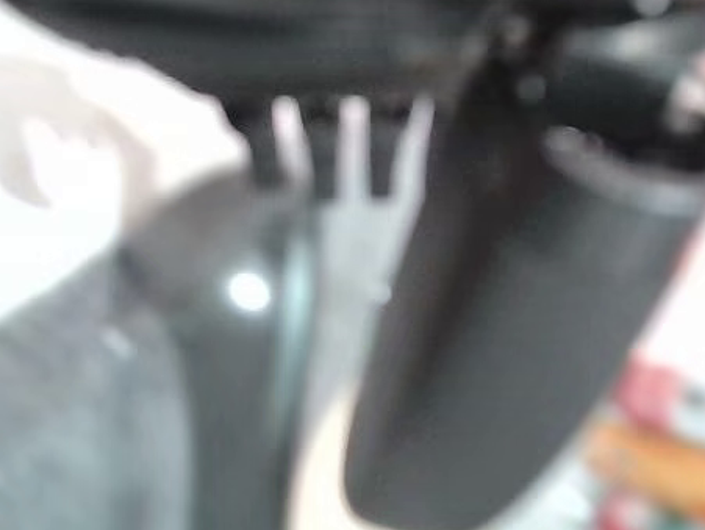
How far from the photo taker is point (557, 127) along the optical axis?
46 millimetres

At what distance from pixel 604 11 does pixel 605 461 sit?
466 millimetres

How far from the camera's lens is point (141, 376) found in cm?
21.8

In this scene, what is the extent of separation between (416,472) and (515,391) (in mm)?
31

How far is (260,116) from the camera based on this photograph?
0.450ft

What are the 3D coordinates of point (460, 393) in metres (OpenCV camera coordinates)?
(0.015, 0.018, 0.067)

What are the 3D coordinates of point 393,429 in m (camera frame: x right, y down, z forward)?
(0.007, 0.027, 0.080)

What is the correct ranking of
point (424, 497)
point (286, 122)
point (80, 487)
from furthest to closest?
point (80, 487)
point (286, 122)
point (424, 497)

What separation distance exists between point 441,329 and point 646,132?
0.105 ft

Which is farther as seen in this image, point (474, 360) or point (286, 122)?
point (286, 122)

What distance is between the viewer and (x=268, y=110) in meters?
0.129

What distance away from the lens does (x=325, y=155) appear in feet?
0.475

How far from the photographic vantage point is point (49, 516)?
0.662 ft

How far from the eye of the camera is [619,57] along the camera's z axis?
0.042 meters

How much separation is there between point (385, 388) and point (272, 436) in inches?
5.58

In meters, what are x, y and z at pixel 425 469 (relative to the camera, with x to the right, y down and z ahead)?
(0.012, 0.035, 0.082)

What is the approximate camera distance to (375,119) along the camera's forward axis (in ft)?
0.372

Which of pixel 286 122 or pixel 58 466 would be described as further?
pixel 58 466

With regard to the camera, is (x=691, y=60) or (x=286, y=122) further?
(x=286, y=122)

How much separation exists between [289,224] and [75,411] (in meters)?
0.127

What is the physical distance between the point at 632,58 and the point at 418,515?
0.272 feet

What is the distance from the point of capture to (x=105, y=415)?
21.4 cm

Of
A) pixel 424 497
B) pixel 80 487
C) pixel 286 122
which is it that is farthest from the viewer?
pixel 80 487
